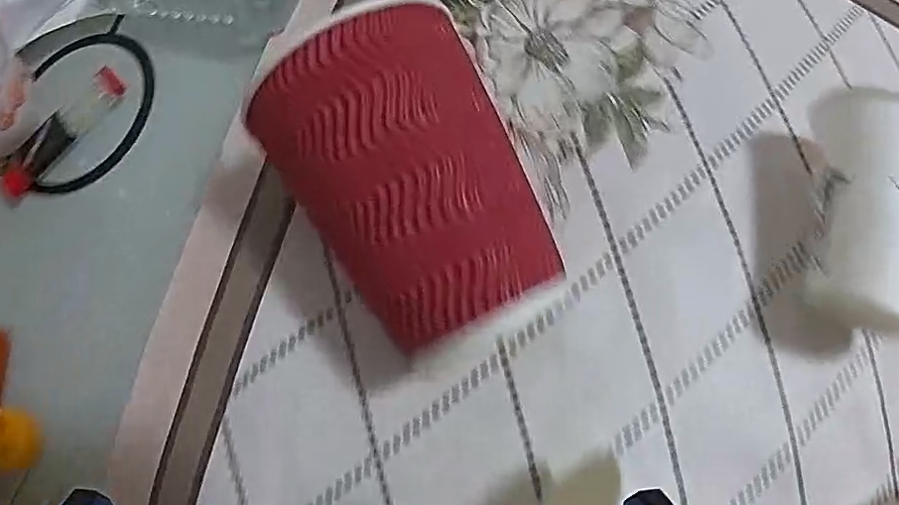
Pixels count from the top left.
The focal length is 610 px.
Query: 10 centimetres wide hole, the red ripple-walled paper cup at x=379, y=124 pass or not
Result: Yes.
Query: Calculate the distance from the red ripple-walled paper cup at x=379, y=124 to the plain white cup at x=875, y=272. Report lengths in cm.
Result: 18.6 centimetres.
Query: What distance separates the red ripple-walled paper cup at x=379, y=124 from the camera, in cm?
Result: 17.3 centimetres.
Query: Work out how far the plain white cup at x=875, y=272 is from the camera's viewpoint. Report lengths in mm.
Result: 164 millimetres.
